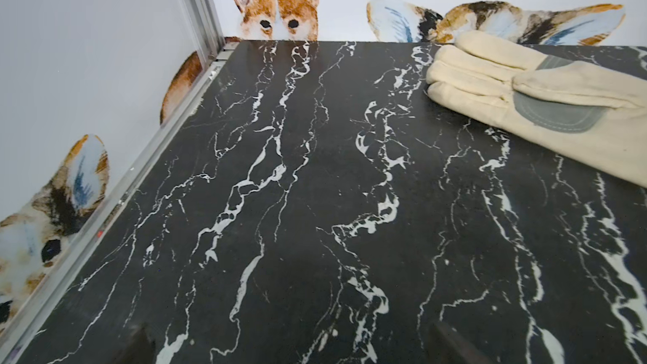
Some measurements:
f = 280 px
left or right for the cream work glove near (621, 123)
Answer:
Right
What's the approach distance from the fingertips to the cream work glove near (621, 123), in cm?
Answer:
Approx. 17.8 cm
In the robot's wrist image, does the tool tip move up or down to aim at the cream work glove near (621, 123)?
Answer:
Up
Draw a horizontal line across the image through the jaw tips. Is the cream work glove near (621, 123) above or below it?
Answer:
Above
